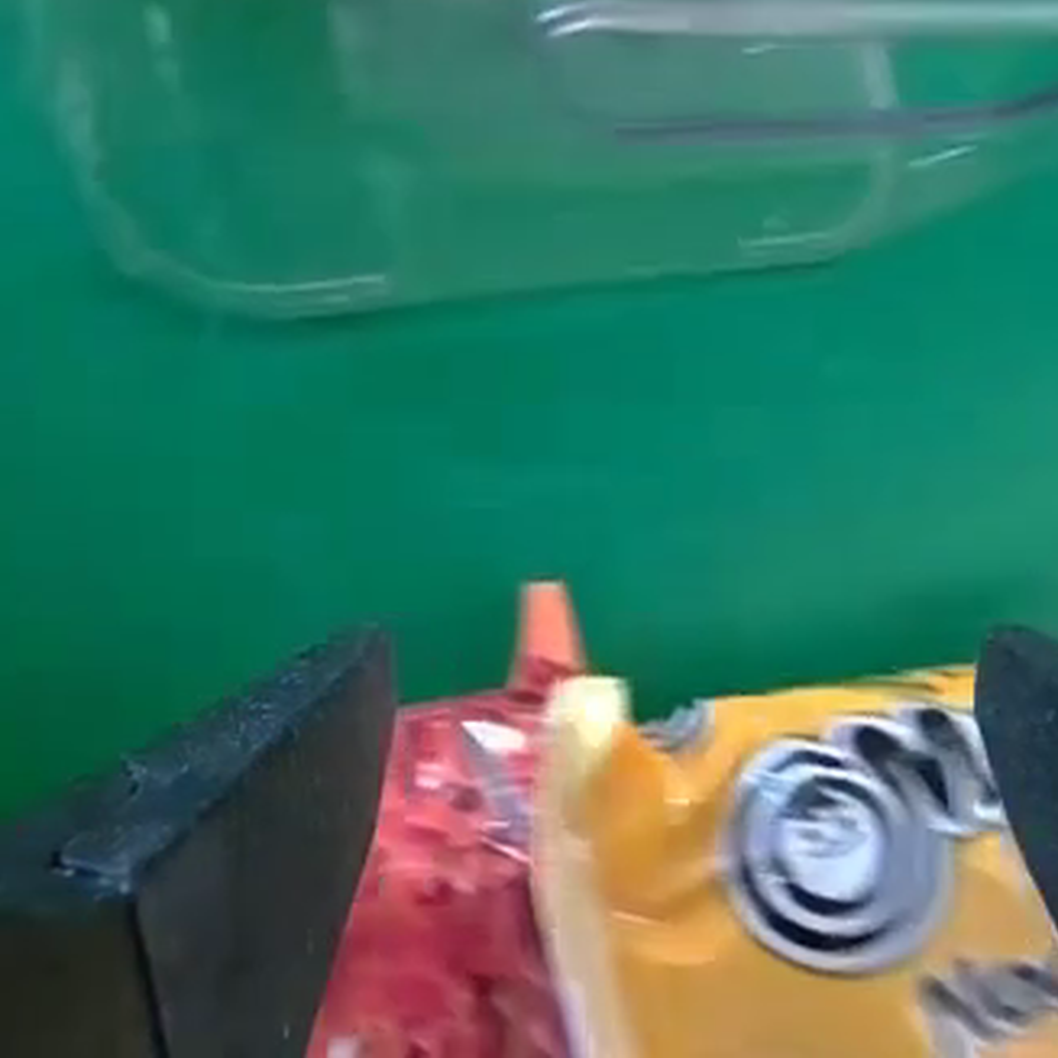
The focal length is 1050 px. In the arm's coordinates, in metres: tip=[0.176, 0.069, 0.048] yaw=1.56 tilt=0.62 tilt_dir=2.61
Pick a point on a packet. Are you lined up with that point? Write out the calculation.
Packet: at (451, 781)
Going straight down, the gripper lands at: (559, 670)
Gap right in the picture: about -0.019 m
Gap up in the picture: about -0.013 m
Picture right, in the arm's axes = (cos(yaw), sin(yaw)) = (cos(1.56), sin(1.56)) = (0.011, 1.000)
Picture up, in the arm's axes = (-sin(yaw), cos(yaw)) = (-1.000, 0.011)
Move = gap right * picture right + gap up * picture up = -0.019 * (0.011, 1.000) + (-0.013) * (-1.000, 0.011) = (0.013, -0.019) m
New position = tip + move = (0.176, 0.069) + (0.013, -0.019) = (0.189, 0.050) m
Length of the move = sqrt(0.013^2 + (-0.019)^2) = 0.023 m
Lined up (within 0.02 m)? 0.023 >= 0.02, so no
